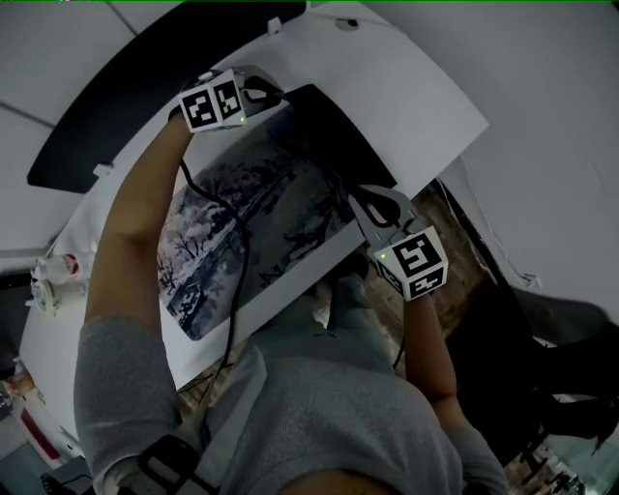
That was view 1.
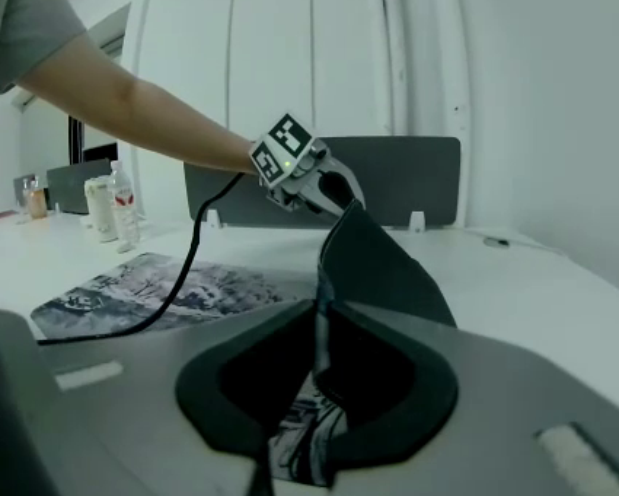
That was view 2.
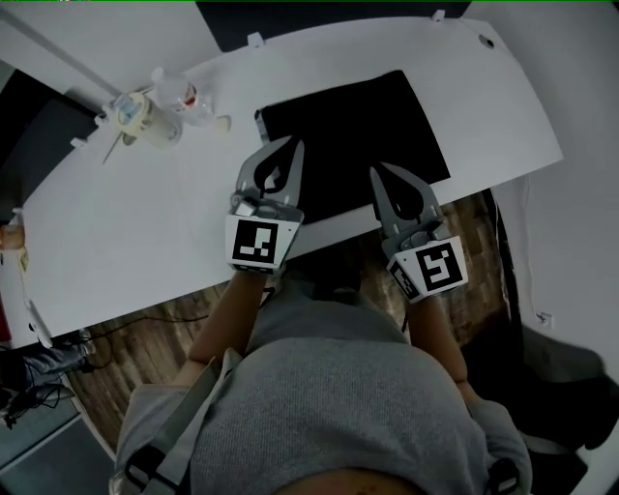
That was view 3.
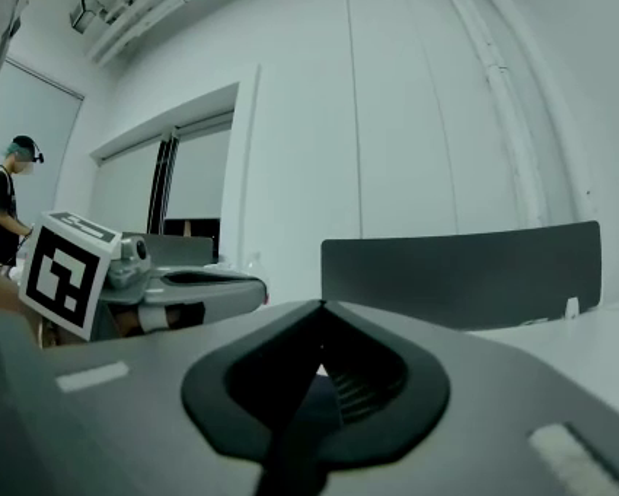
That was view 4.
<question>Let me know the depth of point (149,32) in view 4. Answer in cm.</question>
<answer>150.5</answer>
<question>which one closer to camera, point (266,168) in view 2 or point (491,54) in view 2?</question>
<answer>point (266,168) in view 2</answer>
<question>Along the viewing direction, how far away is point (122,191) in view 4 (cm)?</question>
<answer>151.8</answer>
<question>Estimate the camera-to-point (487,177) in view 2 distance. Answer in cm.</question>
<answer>55.4</answer>
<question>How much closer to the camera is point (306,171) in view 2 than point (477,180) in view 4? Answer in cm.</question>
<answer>24.5</answer>
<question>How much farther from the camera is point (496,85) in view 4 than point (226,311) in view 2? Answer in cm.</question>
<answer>12.0</answer>
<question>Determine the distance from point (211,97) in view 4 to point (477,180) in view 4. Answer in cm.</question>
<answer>132.5</answer>
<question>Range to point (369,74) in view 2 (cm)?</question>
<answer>51.7</answer>
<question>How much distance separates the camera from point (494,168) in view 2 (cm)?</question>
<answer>53.7</answer>
